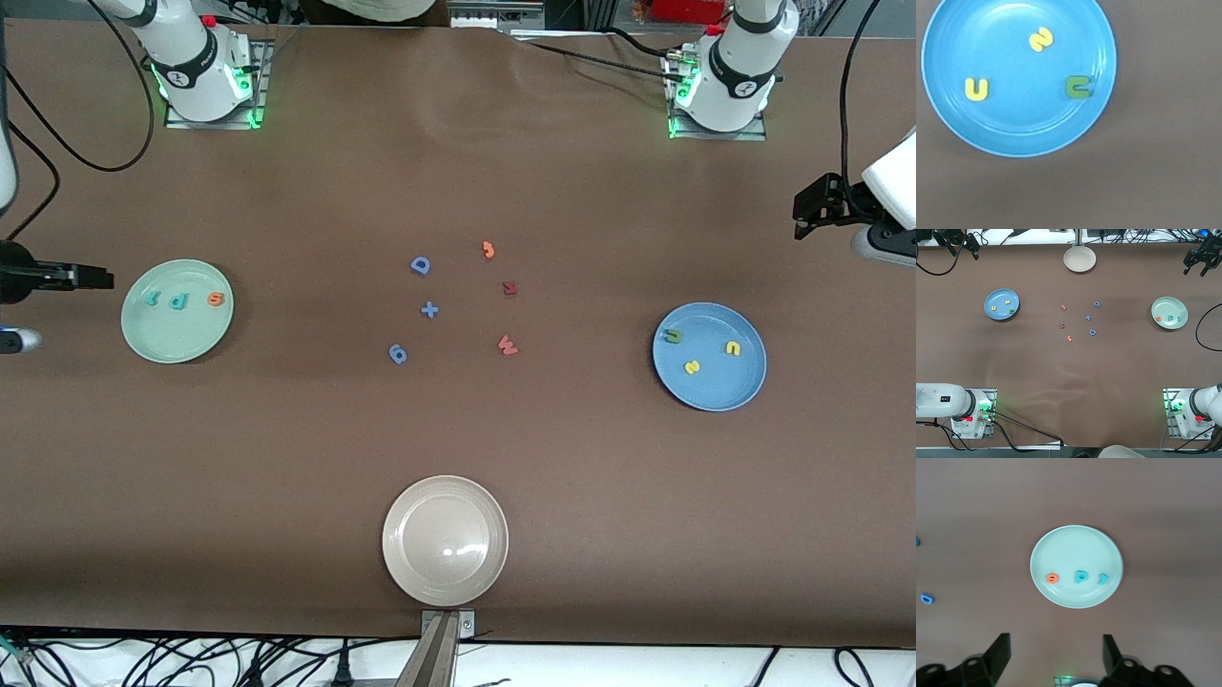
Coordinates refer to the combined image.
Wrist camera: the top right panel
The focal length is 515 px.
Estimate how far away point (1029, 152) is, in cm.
53.7
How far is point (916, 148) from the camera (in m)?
0.561
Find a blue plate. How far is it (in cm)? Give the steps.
Pixel: (1018, 60)
Opposite edges: (920, 60), (1116, 60)
Apparent size = 1116 - 920 = 196 px
Actual size ≈ 19.8 cm
Depth = focal length · actual size / apparent size = 515 · 19.8 / 196 = 52.0 cm
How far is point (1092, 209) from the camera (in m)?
0.575
